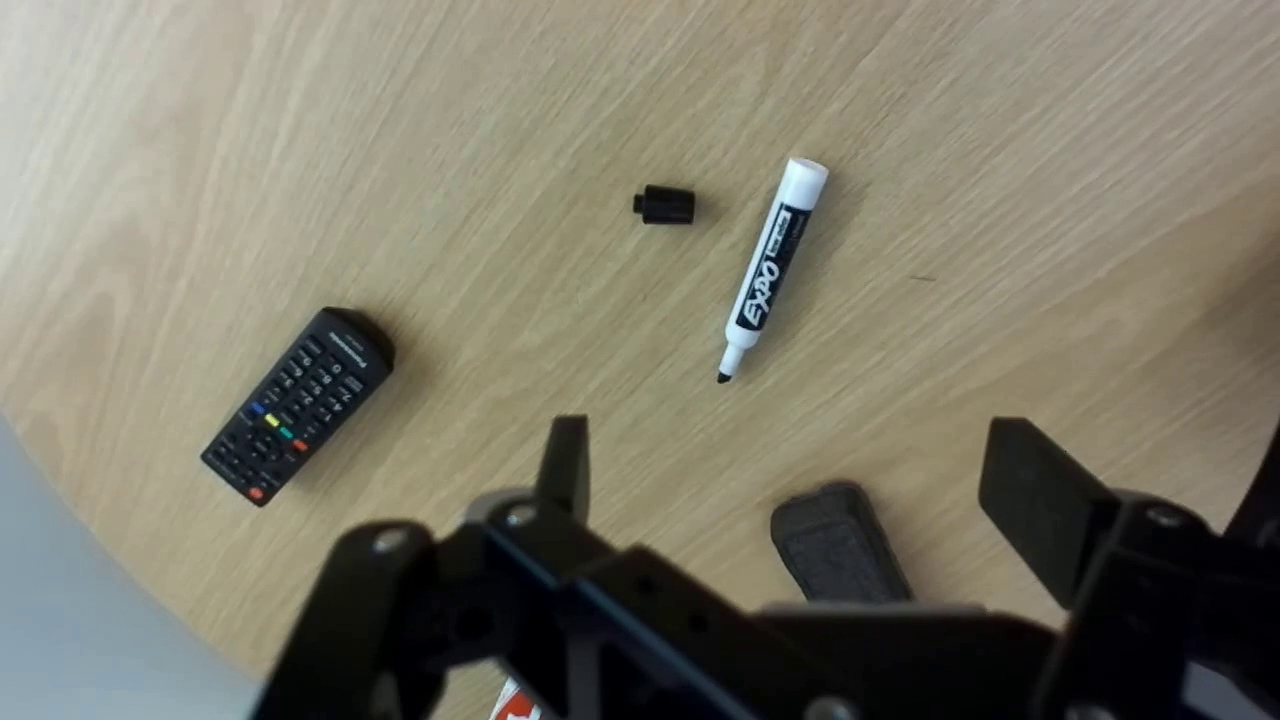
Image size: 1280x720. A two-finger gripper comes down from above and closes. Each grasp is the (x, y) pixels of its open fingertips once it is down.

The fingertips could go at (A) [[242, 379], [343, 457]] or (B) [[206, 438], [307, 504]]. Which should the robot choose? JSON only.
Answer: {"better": "A", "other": "off_balance"}

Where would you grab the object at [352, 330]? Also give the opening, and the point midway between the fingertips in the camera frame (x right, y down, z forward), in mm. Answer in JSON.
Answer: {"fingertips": [[261, 360], [353, 441]], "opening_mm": 73, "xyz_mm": [-208, 25, 453]}

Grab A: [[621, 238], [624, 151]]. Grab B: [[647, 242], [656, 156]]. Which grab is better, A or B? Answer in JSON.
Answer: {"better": "B", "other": "slips"}

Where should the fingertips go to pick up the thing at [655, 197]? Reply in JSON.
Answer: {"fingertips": [[659, 241], [674, 163]]}

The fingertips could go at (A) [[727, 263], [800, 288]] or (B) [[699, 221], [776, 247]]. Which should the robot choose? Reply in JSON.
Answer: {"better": "A", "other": "finger_hits_object"}

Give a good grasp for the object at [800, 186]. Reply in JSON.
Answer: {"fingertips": [[724, 266], [799, 293]]}

